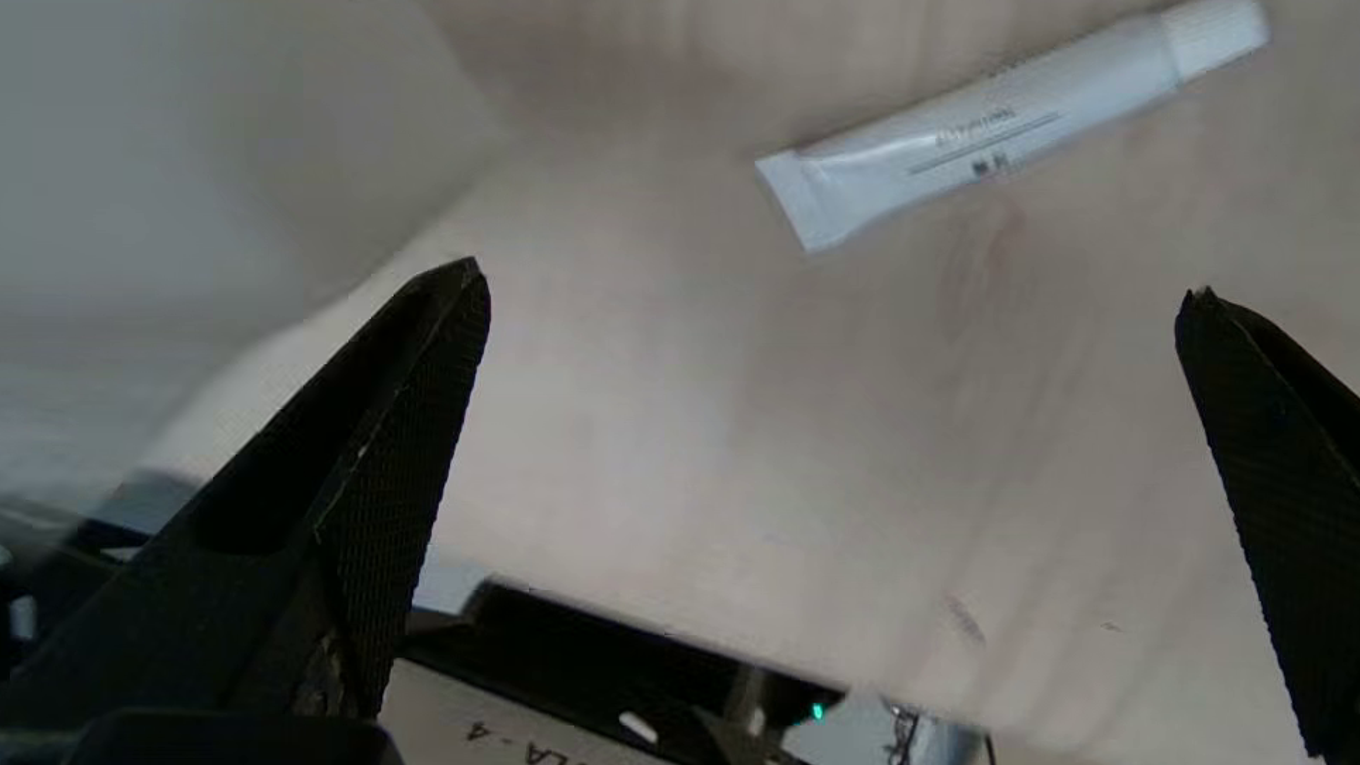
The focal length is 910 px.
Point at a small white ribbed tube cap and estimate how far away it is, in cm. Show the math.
Pixel: (1215, 28)
Endpoints: (1170, 47), (1262, 11)
Apparent span = sqrt((1262 - 1170)^2 + (47 - 11)^2) = 99 px
Actual span ≈ 1.3 cm
Distance from the camera = focal length * actual span / apparent span = 910 * 1.3 / 99 = 11.9 cm
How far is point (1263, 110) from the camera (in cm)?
13.2
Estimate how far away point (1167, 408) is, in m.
0.15
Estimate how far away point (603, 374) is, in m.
0.17
